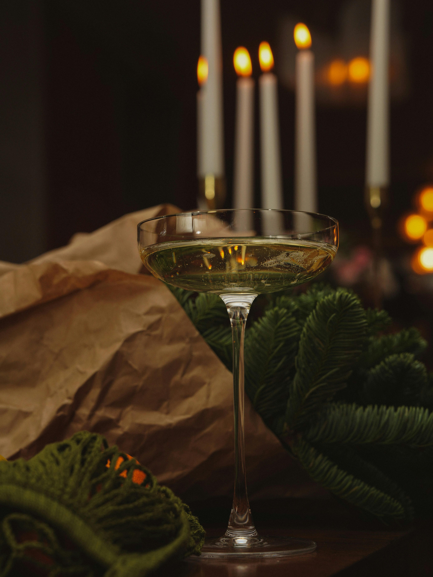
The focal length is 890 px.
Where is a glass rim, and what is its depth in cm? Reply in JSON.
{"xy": [250, 210], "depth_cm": 45.7}
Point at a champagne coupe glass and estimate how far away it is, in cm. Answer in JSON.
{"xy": [239, 281], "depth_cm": 46.7}
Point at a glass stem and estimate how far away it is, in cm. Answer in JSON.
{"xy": [240, 491], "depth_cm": 47.2}
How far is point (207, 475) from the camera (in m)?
0.513
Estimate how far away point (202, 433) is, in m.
0.509
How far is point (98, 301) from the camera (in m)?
0.535
